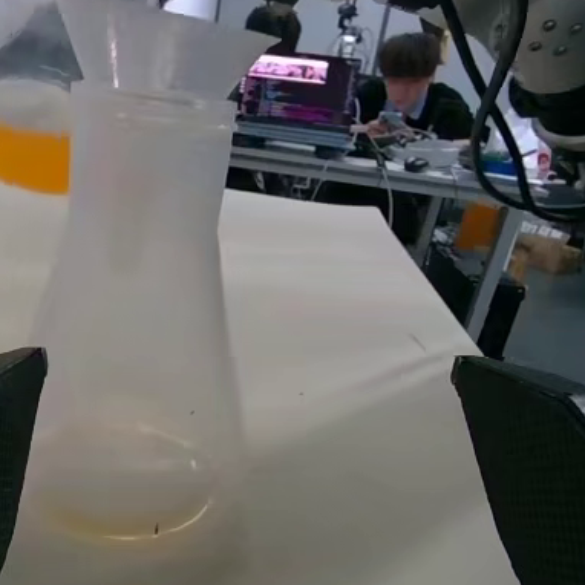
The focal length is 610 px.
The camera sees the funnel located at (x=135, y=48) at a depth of 5.4 inches.
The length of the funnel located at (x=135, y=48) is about 1.7 inches.
